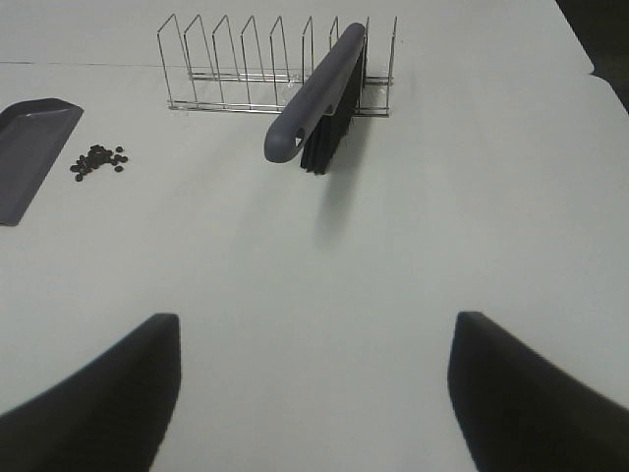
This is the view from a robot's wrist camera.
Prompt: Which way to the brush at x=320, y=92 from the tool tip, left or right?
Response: right

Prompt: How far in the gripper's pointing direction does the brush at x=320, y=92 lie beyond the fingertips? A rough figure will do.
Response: 0.38m

